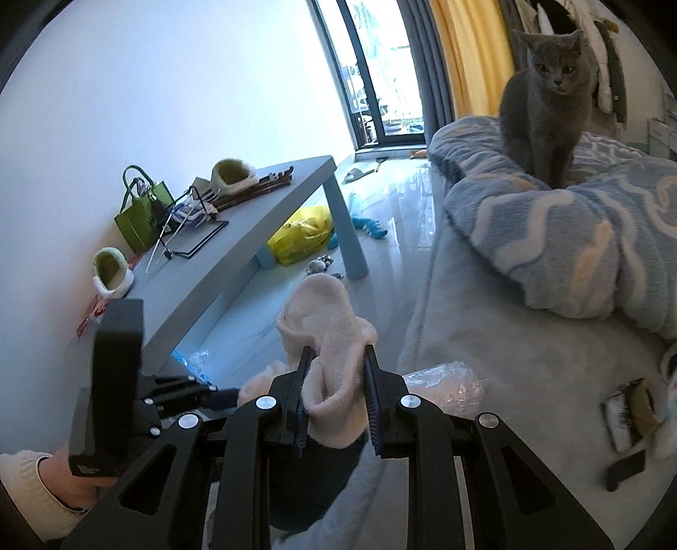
Tell me how far it is between the spot at pixel (x=484, y=220) and the spot at pixel (x=155, y=330). (in meters)
Answer:
0.441
Tell me how far it is between the spot at pixel (x=379, y=160) and the spot at pixel (x=174, y=194). (in meters)
Answer:
1.617
Tell me how far it is between the spot at pixel (x=326, y=237) and the spot at pixel (x=190, y=147). (in meters)
Answer:
0.715
